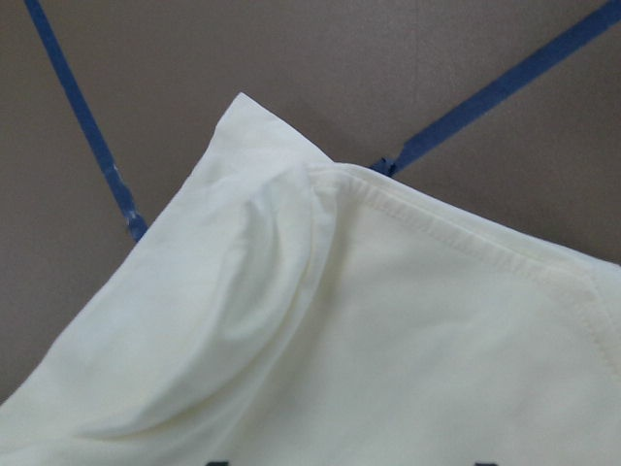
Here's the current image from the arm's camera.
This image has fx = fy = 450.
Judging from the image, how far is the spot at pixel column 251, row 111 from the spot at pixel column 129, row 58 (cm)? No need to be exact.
10

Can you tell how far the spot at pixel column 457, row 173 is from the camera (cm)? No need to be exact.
19

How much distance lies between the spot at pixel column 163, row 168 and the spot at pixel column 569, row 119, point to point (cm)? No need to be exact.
20

